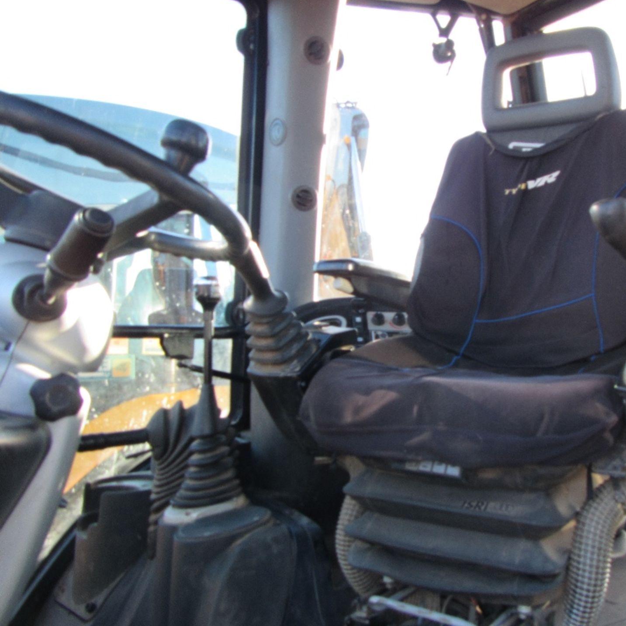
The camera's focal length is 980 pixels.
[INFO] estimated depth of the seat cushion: 1.35 meters
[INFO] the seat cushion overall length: 0.44 meters
